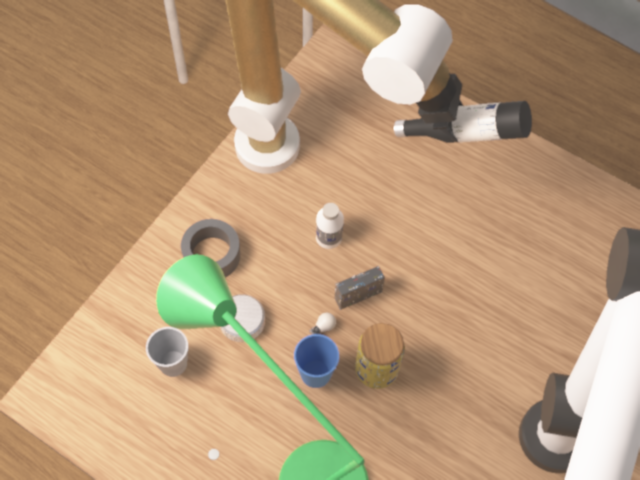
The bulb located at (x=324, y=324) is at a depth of 1.72 meters.
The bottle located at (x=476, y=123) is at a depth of 1.52 meters.
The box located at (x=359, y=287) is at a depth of 1.71 meters.
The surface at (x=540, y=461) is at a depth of 1.61 meters.
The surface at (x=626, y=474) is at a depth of 1.14 meters.
